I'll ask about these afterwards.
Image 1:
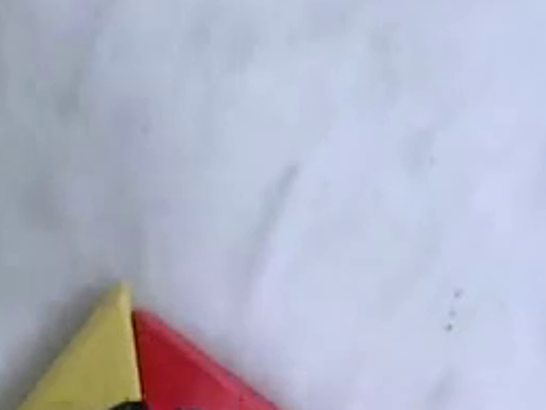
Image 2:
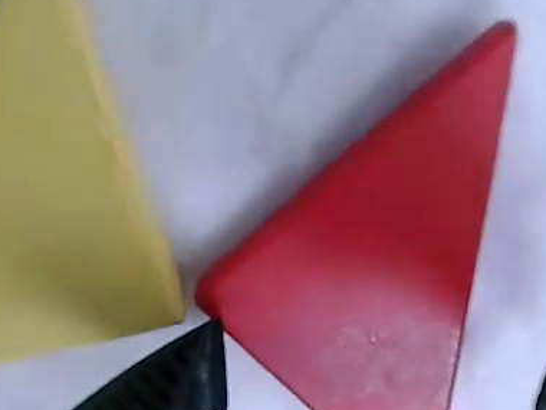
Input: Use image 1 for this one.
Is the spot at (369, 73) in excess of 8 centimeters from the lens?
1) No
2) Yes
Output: 2
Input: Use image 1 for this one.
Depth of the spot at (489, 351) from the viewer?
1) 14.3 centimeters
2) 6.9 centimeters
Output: 1
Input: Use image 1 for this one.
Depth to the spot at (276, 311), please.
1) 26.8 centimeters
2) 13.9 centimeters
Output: 2
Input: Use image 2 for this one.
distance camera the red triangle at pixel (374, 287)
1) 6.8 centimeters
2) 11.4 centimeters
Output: 2
